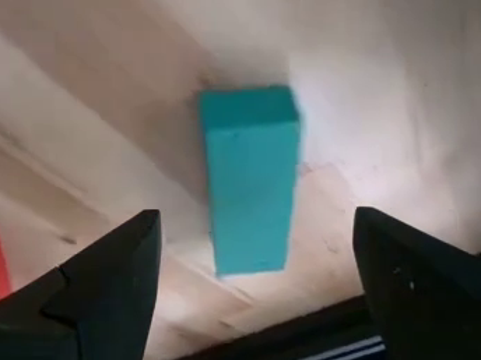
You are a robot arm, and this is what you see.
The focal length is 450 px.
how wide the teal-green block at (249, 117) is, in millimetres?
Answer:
23 mm
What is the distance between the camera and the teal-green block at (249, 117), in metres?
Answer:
0.109 m
